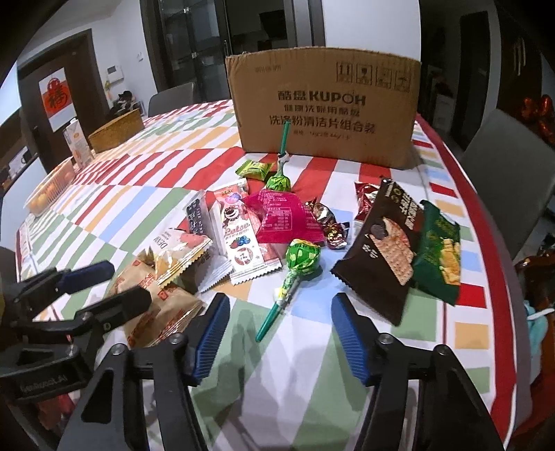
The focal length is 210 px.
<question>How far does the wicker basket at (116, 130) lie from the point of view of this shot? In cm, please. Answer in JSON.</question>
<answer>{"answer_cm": 51.0}</answer>
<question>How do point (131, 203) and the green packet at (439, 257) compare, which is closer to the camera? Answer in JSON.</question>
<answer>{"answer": "green packet at (439, 257)"}</answer>
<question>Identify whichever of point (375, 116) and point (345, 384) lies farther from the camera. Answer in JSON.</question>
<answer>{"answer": "point (375, 116)"}</answer>
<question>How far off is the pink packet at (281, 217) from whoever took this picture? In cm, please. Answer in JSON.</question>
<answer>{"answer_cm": 15.4}</answer>
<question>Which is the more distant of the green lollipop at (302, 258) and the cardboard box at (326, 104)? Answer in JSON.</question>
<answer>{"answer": "cardboard box"}</answer>
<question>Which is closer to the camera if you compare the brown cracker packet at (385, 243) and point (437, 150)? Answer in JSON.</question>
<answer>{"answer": "brown cracker packet at (385, 243)"}</answer>
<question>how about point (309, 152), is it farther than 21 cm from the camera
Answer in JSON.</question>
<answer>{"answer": true}</answer>
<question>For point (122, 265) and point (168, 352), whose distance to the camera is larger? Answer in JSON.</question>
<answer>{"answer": "point (122, 265)"}</answer>
